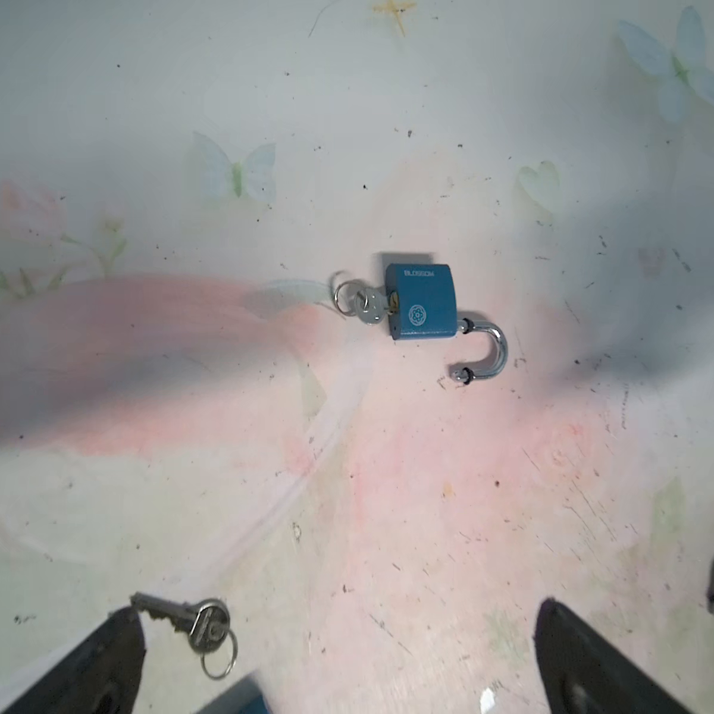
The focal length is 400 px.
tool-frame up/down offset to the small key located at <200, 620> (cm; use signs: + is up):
-8
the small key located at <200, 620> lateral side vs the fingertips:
left
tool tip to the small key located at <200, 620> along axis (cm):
6
